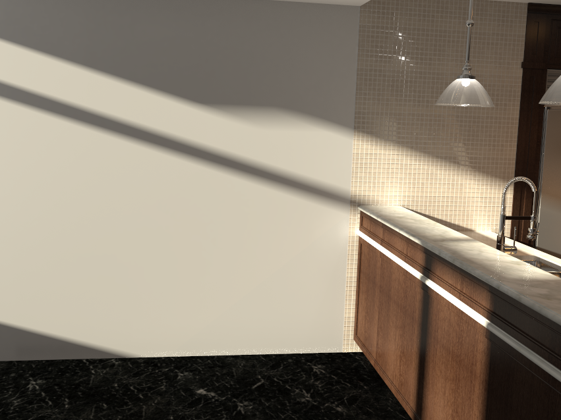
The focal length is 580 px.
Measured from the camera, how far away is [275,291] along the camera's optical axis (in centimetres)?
420

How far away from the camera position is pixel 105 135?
12.5 ft

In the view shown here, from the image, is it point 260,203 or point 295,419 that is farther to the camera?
point 260,203

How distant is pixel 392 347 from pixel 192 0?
255cm

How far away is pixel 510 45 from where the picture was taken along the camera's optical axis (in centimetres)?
417

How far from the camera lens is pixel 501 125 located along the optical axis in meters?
4.26

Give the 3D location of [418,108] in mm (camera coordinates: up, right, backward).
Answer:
(729, 991, -4137)

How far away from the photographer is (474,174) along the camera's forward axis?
4.30 meters

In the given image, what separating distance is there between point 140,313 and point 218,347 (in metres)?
0.60

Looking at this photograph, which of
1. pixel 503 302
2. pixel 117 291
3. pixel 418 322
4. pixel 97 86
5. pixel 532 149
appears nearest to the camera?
pixel 503 302

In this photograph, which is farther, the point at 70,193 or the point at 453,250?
the point at 70,193

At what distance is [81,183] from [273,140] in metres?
1.32

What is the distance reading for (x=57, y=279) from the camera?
3937mm

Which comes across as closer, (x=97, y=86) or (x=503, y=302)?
(x=503, y=302)

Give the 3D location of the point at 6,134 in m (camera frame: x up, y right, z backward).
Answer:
(0.49, -1.78, -3.72)

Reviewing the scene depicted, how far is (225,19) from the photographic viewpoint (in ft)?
12.5

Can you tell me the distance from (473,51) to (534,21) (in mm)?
513

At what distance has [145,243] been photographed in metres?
3.99

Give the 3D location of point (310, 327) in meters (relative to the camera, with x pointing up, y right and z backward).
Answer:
(-0.85, 0.22, -4.29)

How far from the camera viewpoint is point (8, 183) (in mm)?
3776

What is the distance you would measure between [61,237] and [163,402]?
1.28 m

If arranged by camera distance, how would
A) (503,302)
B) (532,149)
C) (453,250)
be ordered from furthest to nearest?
1. (532,149)
2. (453,250)
3. (503,302)

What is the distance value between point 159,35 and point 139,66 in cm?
25
